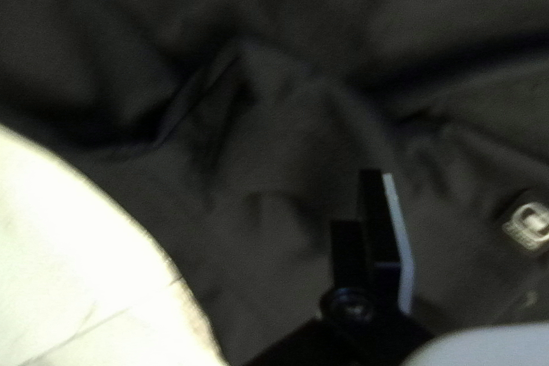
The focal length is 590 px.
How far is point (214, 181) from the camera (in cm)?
21.3
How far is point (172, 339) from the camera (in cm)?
27.0
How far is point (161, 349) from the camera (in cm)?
27.2
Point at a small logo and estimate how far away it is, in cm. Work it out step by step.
Position in the image: (533, 223)
Edges: (519, 244), (546, 207)
Size in the image = √((546 − 519)² + (244 − 207)²) = 46 px
Physical size ≈ 1.8 cm
Depth = focal length × physical size / size in the image = 590 × 1.8 / 46 = 23.1 cm
